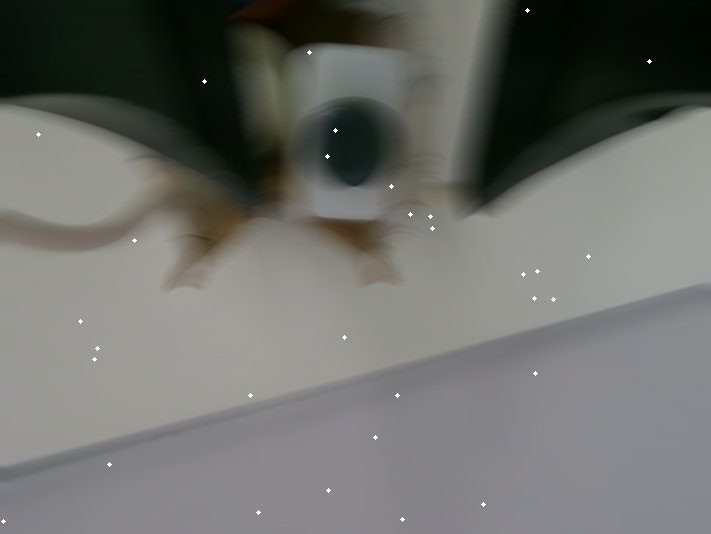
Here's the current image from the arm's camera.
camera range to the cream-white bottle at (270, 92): 0.21 m.
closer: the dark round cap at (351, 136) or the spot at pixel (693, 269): The dark round cap at (351, 136).
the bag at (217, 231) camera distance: 0.25 m.
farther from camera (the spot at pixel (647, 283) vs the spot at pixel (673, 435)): The spot at pixel (647, 283).
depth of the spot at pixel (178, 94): 0.08 m.
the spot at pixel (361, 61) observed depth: 0.20 m.
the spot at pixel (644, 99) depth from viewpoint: 0.06 m.
